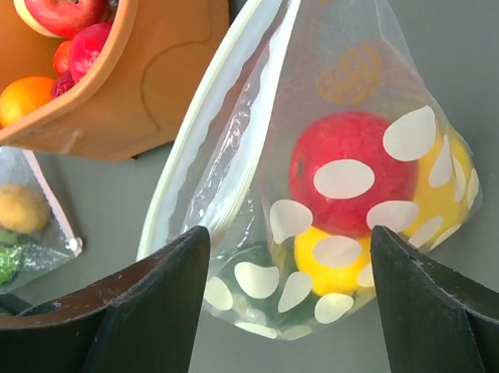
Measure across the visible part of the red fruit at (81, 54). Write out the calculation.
Actual span ≈ 4.8 cm
Endpoints: (71, 75), (97, 24)
Span in the image = √((97 - 71)² + (75 - 24)²) = 57 px
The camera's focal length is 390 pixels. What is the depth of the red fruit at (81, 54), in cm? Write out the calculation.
Depth = focal length · actual span / span in the image = 390 · 4.8 / 57 = 32.8 cm
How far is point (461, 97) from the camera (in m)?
0.320
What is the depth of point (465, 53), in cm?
32.4
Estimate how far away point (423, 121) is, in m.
0.187
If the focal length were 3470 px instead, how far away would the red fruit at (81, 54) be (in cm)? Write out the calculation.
Depth = focal length · actual span / span in the image = 3470 · 4.8 / 57 = 292.2 cm
